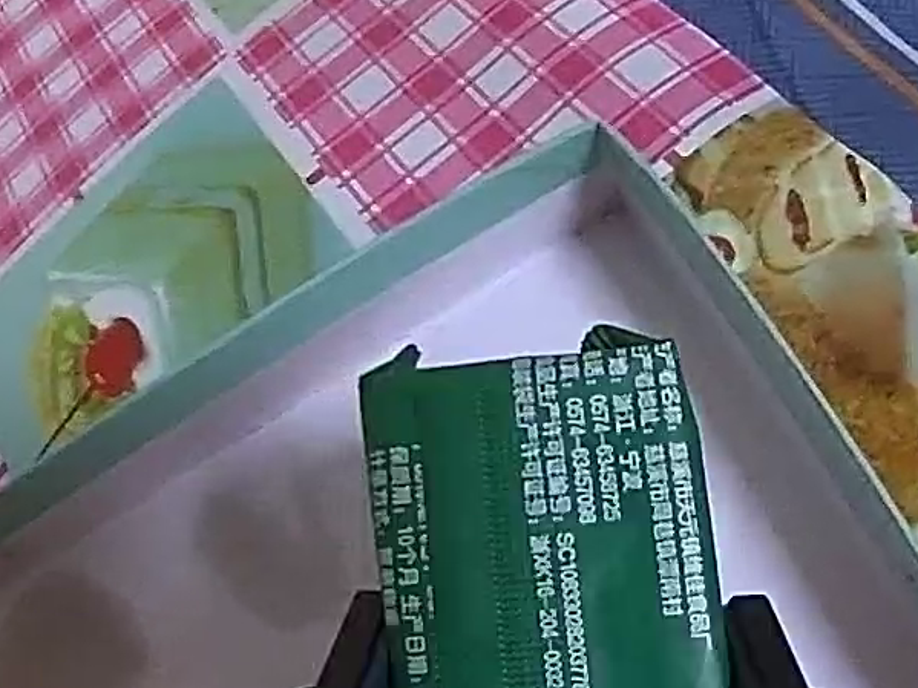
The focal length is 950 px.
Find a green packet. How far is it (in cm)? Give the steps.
Position in the image: (537, 489)
Edges: (389, 653), (720, 617)
Apparent span = sqrt((720 - 389)^2 + (653 - 617)^2) = 333 px
Physical span ≈ 3.7 cm
Distance from the camera = focal length * physical span / apparent span = 950 * 3.7 / 333 = 10.6 cm
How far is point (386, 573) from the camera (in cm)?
10.4
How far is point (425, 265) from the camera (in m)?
0.18
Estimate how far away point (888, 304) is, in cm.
17.7
